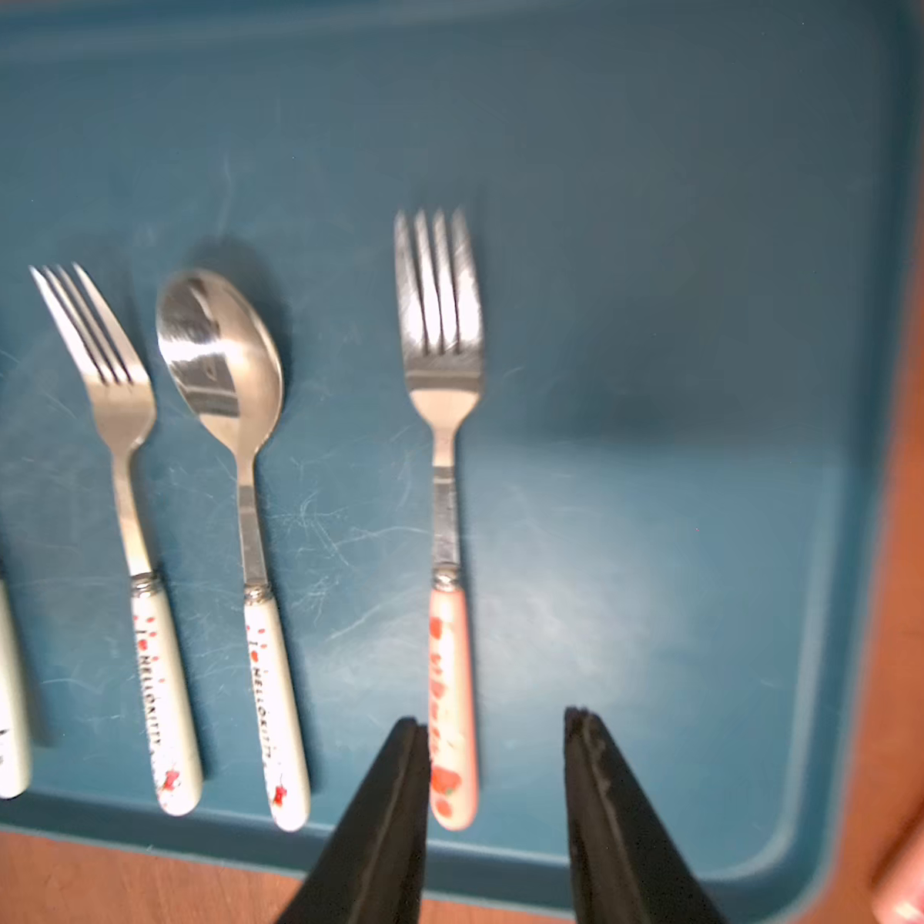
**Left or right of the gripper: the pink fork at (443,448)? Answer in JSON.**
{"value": "left"}

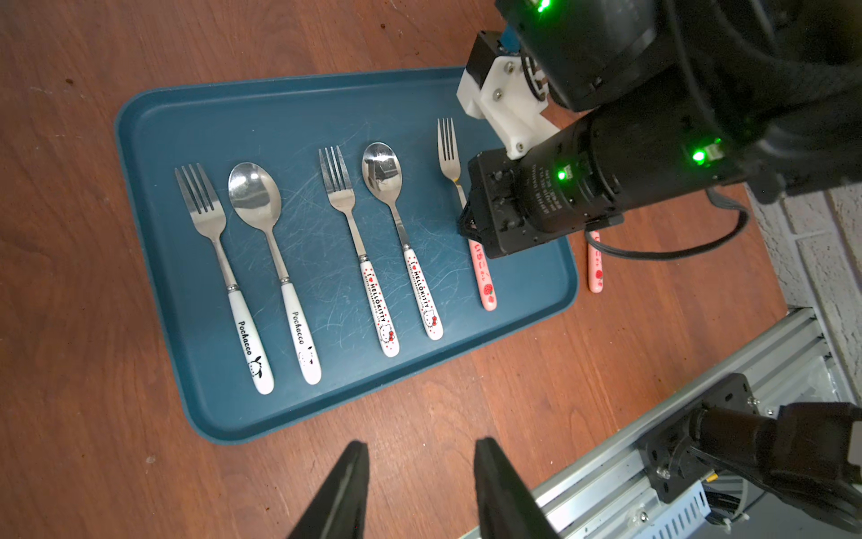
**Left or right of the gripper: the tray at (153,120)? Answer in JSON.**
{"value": "left"}

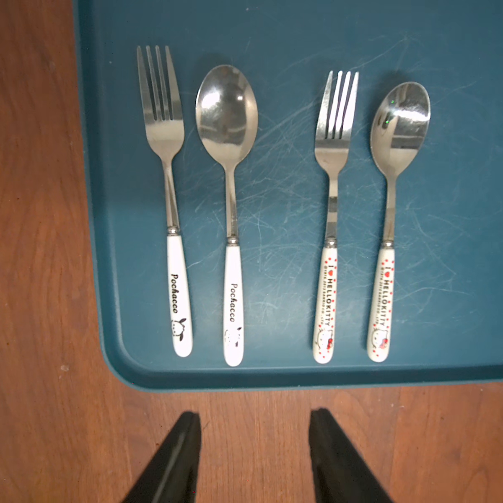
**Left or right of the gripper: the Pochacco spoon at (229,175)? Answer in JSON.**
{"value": "left"}

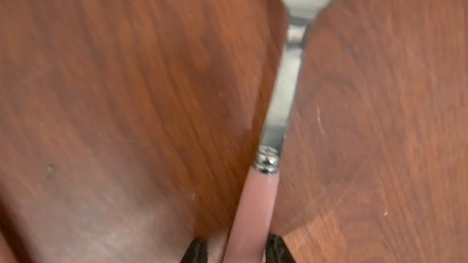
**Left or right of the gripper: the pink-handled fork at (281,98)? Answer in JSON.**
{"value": "right"}

